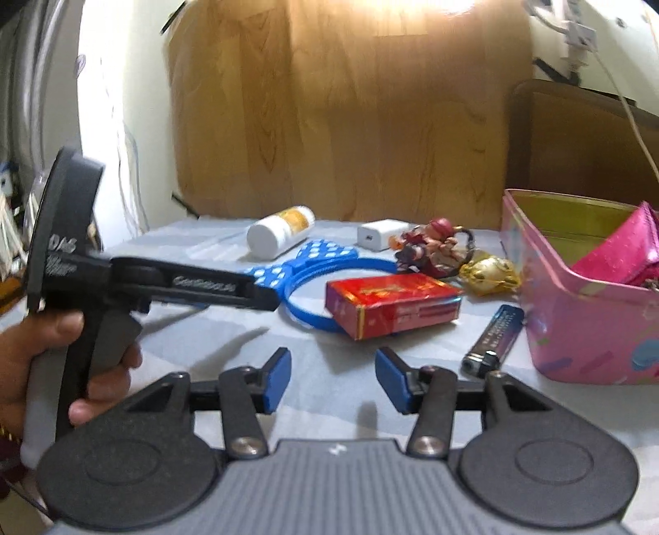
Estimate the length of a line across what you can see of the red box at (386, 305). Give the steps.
Real size: about 9.3 cm
Edge pixels: (328, 311), (461, 298)
Apparent size = sqrt((461 - 328)^2 + (311 - 298)^2) = 134 px
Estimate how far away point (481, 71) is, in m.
0.353
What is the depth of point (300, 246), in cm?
41.3
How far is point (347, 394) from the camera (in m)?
0.160
